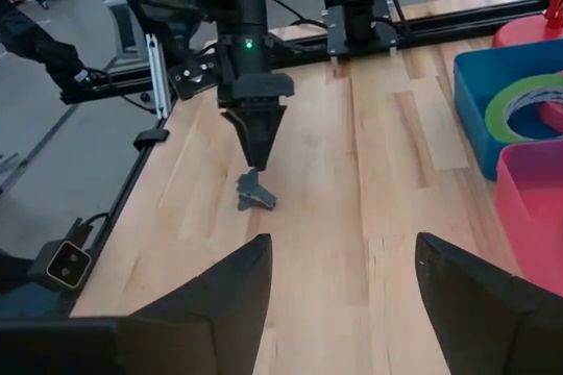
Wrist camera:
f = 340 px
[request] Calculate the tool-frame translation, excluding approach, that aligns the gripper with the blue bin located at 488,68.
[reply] 0.222 meters right, then 0.051 meters up.
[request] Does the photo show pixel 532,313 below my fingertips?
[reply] Yes.
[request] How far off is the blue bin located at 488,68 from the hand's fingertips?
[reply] 0.449 meters.
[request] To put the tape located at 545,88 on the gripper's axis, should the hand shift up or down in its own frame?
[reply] Up.
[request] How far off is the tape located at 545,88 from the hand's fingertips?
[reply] 0.422 meters.
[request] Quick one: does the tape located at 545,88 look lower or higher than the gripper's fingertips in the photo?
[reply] Higher.
